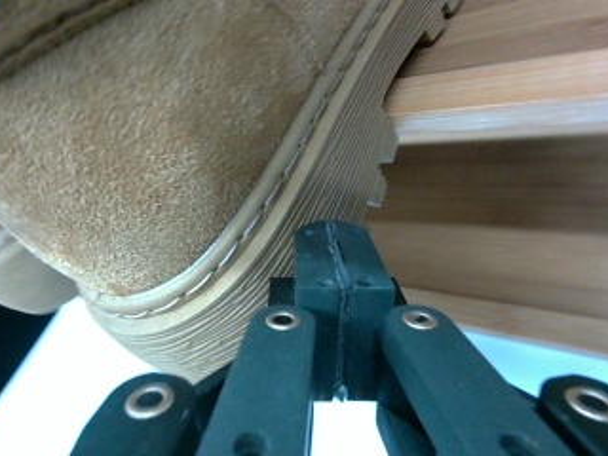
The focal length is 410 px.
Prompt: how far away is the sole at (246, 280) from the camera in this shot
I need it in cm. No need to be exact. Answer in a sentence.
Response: The z-distance from the camera to the sole at (246, 280) is 11 cm.

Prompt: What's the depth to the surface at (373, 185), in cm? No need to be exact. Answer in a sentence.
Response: The estimated depth of the surface at (373, 185) from the camera is 15 cm.

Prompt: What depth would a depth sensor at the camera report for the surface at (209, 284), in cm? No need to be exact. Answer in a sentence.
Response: The surface at (209, 284) appears at a camera distance of 11 cm.

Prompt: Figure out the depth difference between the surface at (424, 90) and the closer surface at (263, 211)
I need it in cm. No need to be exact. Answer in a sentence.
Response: With the surface at (263, 211) set to zero depth, the surface at (424, 90) sits at 3 cm.

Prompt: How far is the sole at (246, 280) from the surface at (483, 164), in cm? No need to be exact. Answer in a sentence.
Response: The actual distance between the sole at (246, 280) and the surface at (483, 164) is close to 29 cm.

